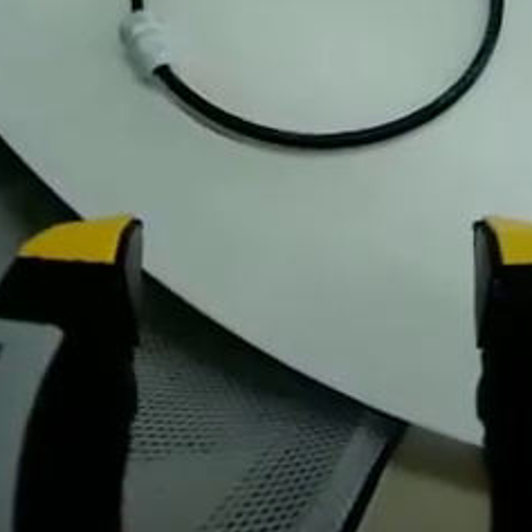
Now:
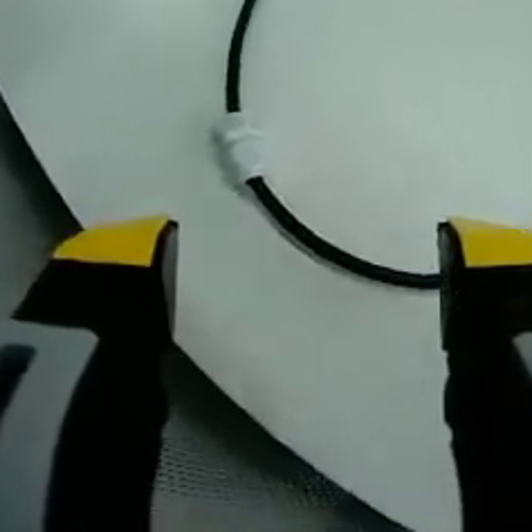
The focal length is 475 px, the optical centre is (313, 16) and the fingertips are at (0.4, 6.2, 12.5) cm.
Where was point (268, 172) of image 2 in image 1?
[174, 60]
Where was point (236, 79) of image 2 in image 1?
out of view
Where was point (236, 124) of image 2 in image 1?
[141, 20]
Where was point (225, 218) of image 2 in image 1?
[140, 112]
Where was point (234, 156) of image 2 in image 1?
[140, 47]
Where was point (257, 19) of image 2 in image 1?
out of view
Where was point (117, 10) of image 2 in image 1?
out of view
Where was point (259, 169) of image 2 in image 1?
[164, 57]
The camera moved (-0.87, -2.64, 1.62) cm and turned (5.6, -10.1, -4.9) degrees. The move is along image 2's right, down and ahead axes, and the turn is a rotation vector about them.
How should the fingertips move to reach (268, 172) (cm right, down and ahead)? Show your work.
Same point in image 1: (174, 60)
Lens distortion: too large to triangulate
Depth ≈ 20.6 cm
Right of the camera ≈ -2.0 cm
Down from the camera ≈ 7.1 cm
From the fingertips = (right, down, depth) − fingertips = (-2.0, 7.1, 20.6) − (0.4, 6.2, 12.5) = (-2.4, 0.9, 8.1) cm
Would closing now pinch that exact spot? no
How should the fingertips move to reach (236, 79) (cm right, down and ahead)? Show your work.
Same point in image 1: out of view, so can't triangulate
Depth ≈ 23.3 cm
Right of the camera = (x − centre x) × depth / focal length = (236 − 313) × 23.3 / 475 = -3.8 cm
Down from the camera = (y − centre y) × depth / focal length = (79 − 16) × 23.3 / 475 = 3.1 cm
From the fingertips = (right, down, depth) − fingertips = (-3.8, 3.1, 23.3) − (0.4, 6.2, 12.5) = (-4.2, -3.1, 10.8) cm
Would closing now pinch that exact spot? no
